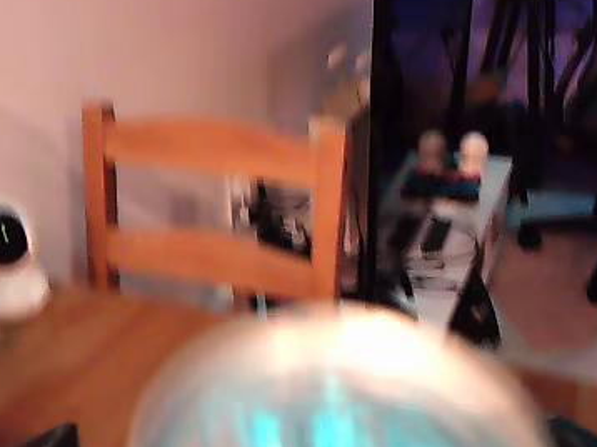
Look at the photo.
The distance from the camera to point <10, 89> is 34 inches.
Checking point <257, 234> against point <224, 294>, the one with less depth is point <224, 294>.
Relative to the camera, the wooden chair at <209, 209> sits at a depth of 55 inches.
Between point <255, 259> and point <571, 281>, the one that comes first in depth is point <255, 259>.
